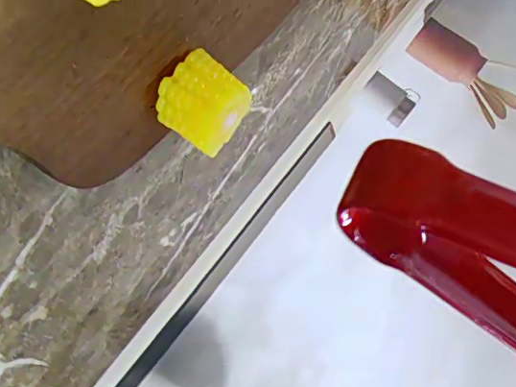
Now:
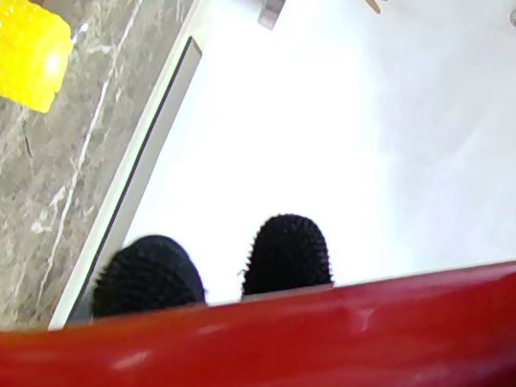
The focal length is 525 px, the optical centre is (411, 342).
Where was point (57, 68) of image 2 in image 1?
[232, 125]
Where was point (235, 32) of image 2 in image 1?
[368, 124]
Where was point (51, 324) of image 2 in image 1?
[144, 324]
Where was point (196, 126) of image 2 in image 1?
[312, 184]
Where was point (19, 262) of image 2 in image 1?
[141, 267]
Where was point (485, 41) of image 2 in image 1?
out of view
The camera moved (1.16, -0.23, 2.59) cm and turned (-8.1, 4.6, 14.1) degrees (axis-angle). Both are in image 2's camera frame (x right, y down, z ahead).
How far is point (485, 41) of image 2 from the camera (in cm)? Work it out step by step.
Same point in image 1: out of view, so can't triangulate
Estimated depth ≈ 69.5 cm
